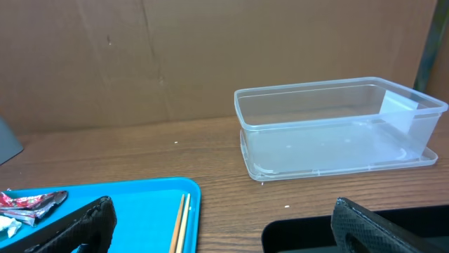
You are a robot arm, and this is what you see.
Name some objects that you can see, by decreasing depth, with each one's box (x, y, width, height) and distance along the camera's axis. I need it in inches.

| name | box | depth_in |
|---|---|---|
| crumpled snack wrapper | [0, 190, 67, 36] | 13.7 |
| blue tray | [0, 178, 201, 75] | 13.7 |
| clear plastic container | [234, 77, 214, 104] | 13.4 |
| wooden chopstick | [169, 194, 16, 59] | 11.8 |
| wooden chopstick | [176, 193, 14, 60] | 11.3 |

